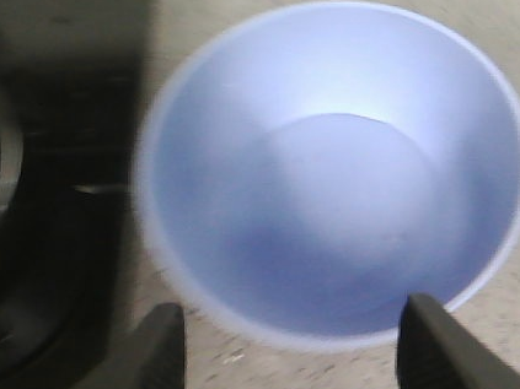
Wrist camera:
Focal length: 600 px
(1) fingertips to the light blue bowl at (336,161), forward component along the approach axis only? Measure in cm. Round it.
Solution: ~18 cm
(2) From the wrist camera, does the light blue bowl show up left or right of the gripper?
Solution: right
